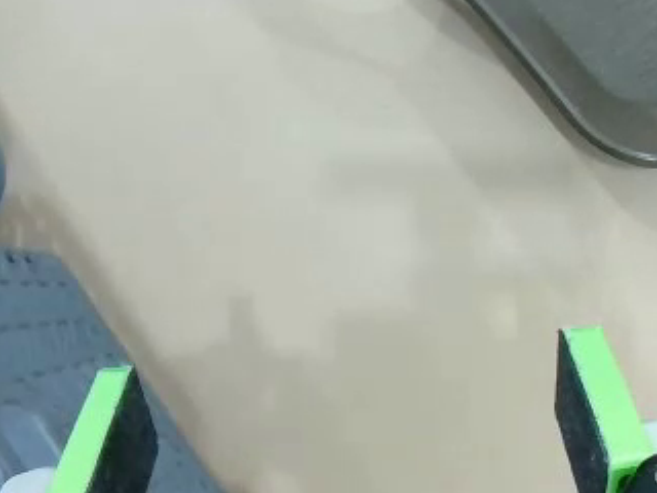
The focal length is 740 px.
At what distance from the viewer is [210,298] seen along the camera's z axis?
0.26m

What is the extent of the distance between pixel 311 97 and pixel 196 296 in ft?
0.26

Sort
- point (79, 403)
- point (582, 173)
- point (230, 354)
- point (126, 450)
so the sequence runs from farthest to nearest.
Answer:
1. point (230, 354)
2. point (582, 173)
3. point (79, 403)
4. point (126, 450)

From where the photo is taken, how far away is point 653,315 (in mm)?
232

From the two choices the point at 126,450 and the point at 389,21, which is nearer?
the point at 126,450

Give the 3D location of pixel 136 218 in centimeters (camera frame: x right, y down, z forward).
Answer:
(-6.9, -0.9, 26.2)

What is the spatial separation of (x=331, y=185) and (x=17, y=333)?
11.2 cm

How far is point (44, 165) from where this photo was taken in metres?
0.27

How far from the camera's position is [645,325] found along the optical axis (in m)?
0.23

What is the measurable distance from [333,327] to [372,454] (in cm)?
4.6

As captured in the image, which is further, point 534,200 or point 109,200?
point 109,200

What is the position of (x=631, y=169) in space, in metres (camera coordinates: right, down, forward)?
(0.100, -0.023, 0.232)

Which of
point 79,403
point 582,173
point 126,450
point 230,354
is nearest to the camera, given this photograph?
point 126,450

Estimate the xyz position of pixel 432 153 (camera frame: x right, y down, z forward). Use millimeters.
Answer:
(34, -30, 244)

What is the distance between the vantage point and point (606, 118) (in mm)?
216

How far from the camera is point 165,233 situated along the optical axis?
260 millimetres

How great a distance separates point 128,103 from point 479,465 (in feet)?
0.58

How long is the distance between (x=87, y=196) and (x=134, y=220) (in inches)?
0.84

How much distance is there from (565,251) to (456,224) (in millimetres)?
37

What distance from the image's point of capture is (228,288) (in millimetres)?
256

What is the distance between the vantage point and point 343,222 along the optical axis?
249mm

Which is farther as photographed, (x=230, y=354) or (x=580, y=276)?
(x=230, y=354)

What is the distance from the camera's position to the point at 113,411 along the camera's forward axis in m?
0.12
